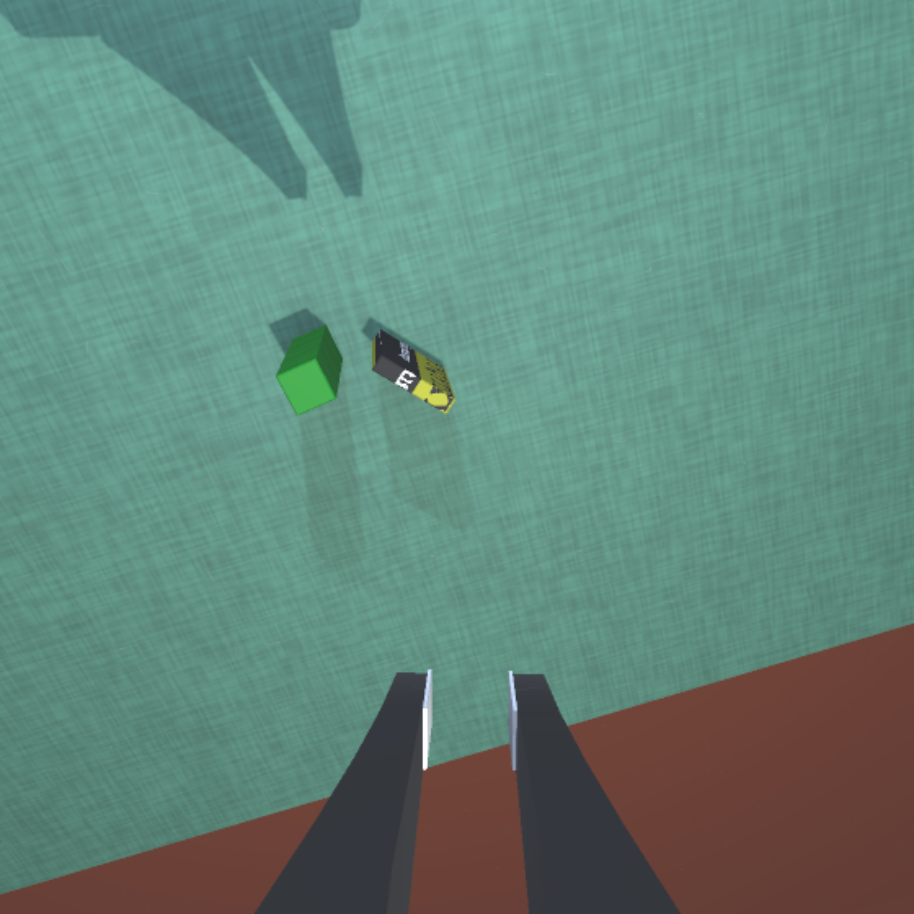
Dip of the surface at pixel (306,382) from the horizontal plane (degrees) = 0
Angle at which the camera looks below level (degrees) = 67
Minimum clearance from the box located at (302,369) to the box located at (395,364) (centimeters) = 2.1
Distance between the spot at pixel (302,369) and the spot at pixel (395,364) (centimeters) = 5.2
